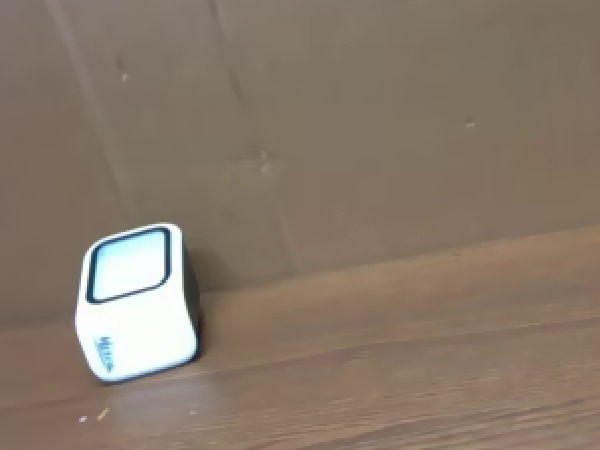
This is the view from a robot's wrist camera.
I want to know how far the point at (441, 33) is from the camera. Answer in inches. Use a full sentence.
Answer:
From the viewpoint of this photo, the point at (441, 33) is 21.6 in away.
Do you think the point at (502, 275) or the point at (118, 225) is closer to the camera? Use a full sentence.
Answer:
The nearer to the camera, of the point at (502, 275) and the point at (118, 225), is the point at (502, 275).
When you look at this picture and think about how far things are from the camera, which would you say is nearer, the point at (431, 374) or the point at (431, 27)? Use a full sentence.
Answer:
The point at (431, 374) and the point at (431, 27) differ in depth, and the closer of them is the point at (431, 374).
distance from the point at (443, 144) to the point at (502, 275)? Answer in inches. Reply in plain English.
Answer:
Straight-line distance, the point at (443, 144) to the point at (502, 275): 5.1 in.
which of the point at (443, 144) and the point at (409, 406) does the camera see from farther away
Use a full sentence.
Answer:
From the camera's viewpoint, the farther of the point at (443, 144) and the point at (409, 406) is the point at (443, 144).
